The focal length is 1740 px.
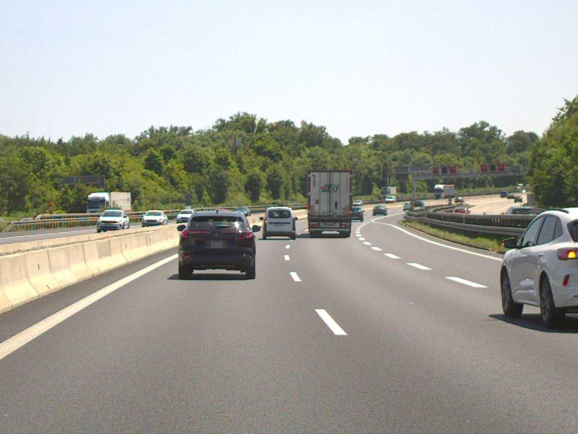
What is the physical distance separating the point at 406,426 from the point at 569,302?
11148 millimetres

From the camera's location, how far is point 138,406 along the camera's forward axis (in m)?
13.5

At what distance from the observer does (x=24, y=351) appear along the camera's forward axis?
18.8 metres

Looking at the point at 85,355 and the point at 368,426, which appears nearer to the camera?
the point at 368,426

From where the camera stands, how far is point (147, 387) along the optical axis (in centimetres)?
1505

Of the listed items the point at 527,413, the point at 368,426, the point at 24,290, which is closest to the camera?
the point at 368,426

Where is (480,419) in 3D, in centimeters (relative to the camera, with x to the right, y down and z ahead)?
(142, 149, 1294)

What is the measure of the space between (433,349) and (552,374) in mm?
3177

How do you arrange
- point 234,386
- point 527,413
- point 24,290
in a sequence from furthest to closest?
point 24,290
point 234,386
point 527,413

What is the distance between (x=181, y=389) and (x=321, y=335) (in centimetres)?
657

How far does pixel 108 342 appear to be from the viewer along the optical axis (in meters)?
19.9

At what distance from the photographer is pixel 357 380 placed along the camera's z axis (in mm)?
15846

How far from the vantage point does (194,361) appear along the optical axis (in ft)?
58.1

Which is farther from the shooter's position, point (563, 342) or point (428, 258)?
point (428, 258)

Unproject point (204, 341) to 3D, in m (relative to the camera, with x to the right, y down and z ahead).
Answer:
(-0.98, 1.45, 20.22)

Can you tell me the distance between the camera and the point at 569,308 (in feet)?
77.0

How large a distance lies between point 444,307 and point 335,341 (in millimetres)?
7845

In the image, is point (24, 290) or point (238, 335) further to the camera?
point (24, 290)

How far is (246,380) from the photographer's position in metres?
15.7

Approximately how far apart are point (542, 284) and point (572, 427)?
12.4 meters

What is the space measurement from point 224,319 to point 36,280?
6088 mm

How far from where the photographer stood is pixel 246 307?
27473mm

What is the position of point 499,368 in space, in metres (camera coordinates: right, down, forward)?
(2.10, 1.50, 17.43)
